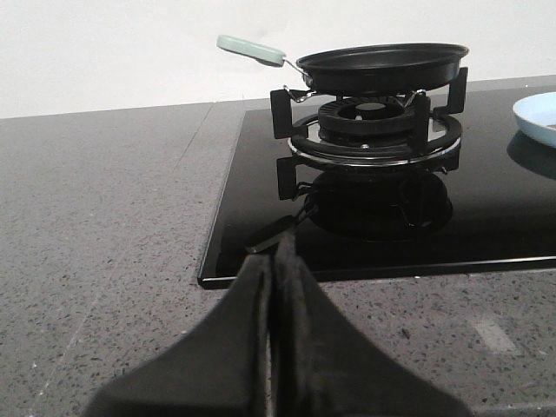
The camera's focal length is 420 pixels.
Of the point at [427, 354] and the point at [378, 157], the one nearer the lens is the point at [427, 354].
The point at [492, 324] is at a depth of 20.6 centimetres.
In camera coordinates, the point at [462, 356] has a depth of 19.0 centimetres.
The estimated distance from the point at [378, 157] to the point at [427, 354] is 21.6 centimetres.
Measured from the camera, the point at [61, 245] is 31.3 centimetres away.
